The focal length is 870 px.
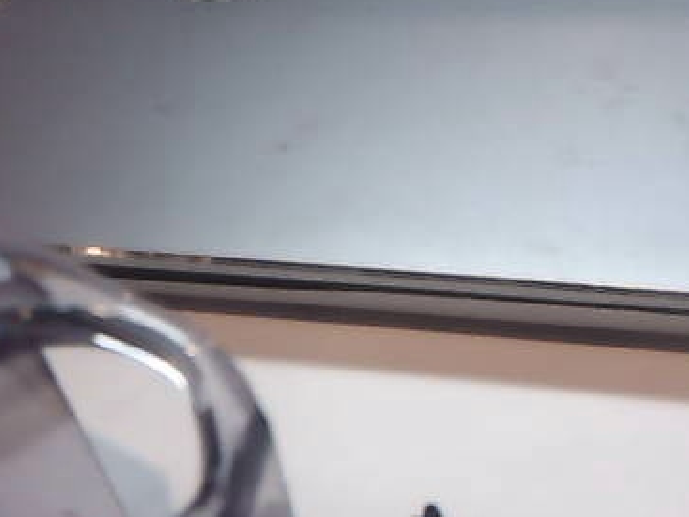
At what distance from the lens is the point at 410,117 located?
204mm

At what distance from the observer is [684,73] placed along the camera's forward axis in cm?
20.0

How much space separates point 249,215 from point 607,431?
0.087m

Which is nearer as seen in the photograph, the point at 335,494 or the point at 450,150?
the point at 335,494

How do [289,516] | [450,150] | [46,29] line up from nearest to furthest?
1. [289,516]
2. [450,150]
3. [46,29]

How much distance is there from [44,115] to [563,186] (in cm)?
13.0

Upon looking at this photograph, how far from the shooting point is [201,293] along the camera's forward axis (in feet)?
0.643

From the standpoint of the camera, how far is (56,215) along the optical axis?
0.658 ft

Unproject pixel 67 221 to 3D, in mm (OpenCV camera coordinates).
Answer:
(-61, -8, 199)

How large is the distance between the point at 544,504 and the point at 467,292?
4.2cm

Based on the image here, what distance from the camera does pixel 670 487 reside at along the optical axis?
0.158 meters

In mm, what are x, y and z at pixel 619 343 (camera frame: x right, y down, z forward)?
(57, 18, 179)

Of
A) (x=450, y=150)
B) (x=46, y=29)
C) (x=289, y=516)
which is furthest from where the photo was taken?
(x=46, y=29)

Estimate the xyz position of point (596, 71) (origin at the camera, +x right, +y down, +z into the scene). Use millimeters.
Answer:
(61, -45, 205)

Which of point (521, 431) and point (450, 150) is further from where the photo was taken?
point (450, 150)

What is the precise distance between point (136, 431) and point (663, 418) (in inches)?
4.08

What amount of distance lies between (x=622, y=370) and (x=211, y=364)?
0.086 m

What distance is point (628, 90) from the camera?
0.199 meters

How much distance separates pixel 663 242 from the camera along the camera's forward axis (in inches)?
6.65

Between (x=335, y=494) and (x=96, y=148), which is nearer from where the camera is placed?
(x=335, y=494)

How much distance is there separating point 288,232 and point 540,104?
0.220 feet

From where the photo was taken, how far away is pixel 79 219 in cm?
19.9

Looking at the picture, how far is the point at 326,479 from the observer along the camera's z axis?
0.170 m
